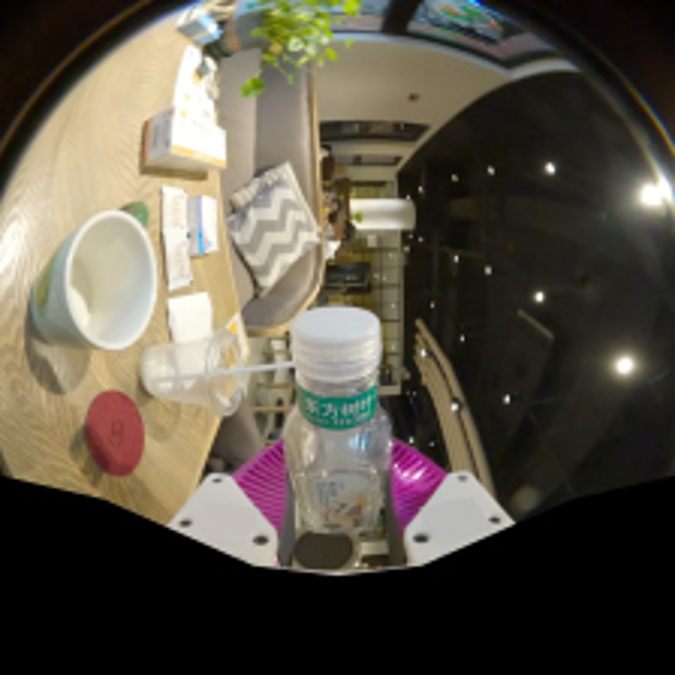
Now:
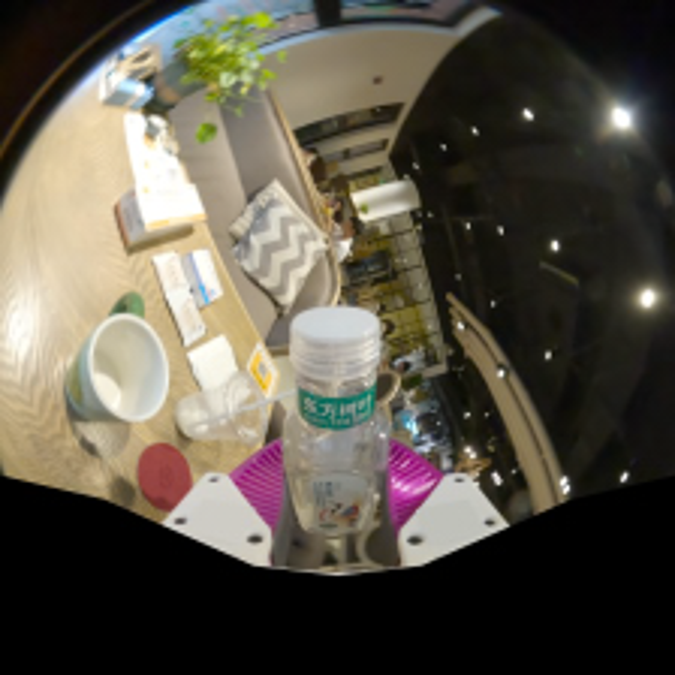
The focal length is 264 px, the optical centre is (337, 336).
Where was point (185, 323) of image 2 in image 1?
[173, 266]
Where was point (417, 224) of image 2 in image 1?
[405, 245]
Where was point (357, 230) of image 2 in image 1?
[347, 235]
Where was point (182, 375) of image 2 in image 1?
[157, 321]
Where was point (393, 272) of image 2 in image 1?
[368, 286]
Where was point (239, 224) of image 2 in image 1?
[241, 194]
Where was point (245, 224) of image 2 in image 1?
[247, 196]
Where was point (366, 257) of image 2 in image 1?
[347, 265]
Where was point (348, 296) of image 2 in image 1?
[320, 298]
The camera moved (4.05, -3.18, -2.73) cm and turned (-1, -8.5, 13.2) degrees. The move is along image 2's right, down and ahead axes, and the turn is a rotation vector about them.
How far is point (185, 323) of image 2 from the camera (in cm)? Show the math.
Same point in image 1: (173, 266)
Lens distortion: too large to triangulate
Depth by eye ≈ 35.1 cm
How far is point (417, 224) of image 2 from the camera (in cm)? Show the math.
Same point in image 1: (405, 245)
Lens distortion: too large to triangulate
Depth by eye ≈ 528.0 cm
